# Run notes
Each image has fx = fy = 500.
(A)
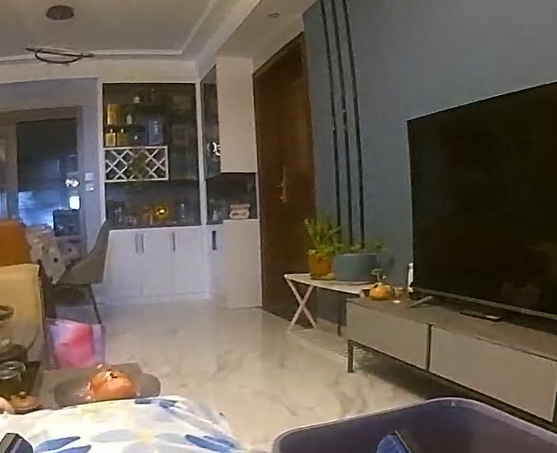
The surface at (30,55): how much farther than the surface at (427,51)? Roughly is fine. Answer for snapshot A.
That's about 190 centimetres.
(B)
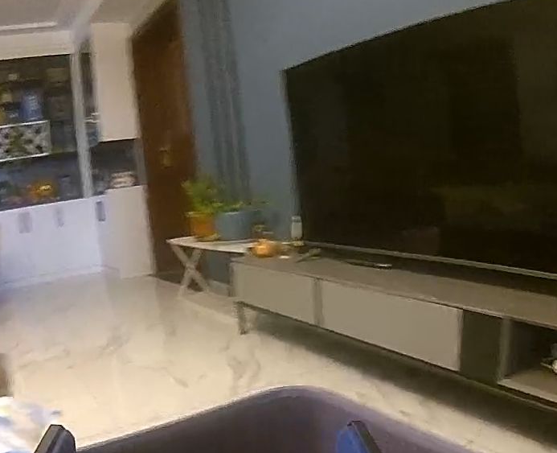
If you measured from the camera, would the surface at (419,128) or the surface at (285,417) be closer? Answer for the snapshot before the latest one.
The surface at (285,417) is nearer.
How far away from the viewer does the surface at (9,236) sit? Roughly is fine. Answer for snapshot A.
I'd say 293 centimetres.
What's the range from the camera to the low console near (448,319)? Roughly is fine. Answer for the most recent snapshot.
138 centimetres from the camera.
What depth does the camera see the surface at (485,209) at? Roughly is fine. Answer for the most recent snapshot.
Maybe 152 centimetres.
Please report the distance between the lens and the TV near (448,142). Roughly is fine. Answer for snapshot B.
I'd estimate 161 centimetres.
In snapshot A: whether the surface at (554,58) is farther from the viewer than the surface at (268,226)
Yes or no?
No.
